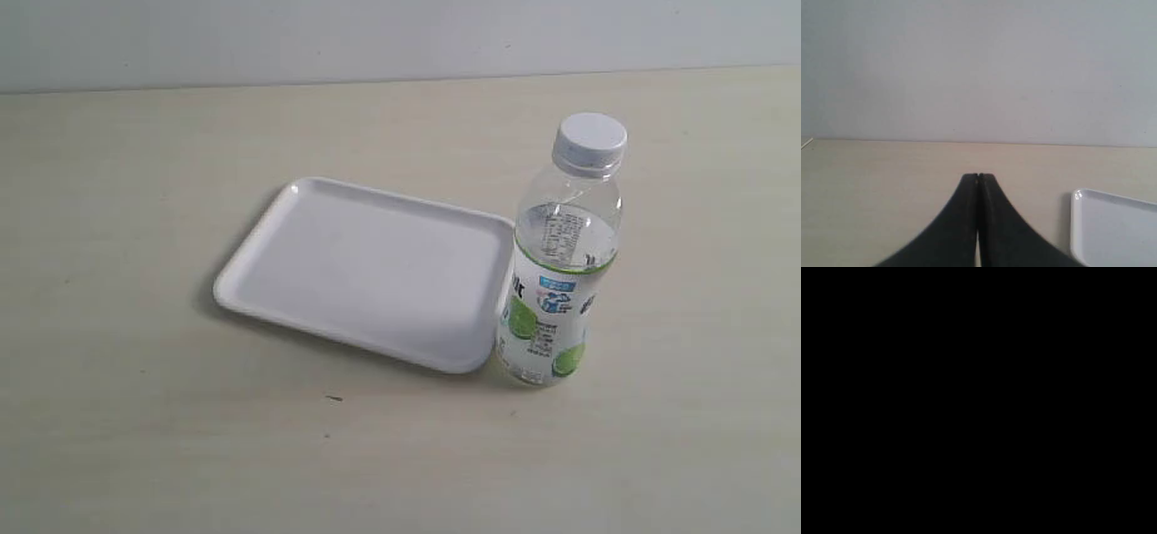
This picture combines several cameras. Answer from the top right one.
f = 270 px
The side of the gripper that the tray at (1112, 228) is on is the right.
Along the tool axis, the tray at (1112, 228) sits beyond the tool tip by 23.1 cm.
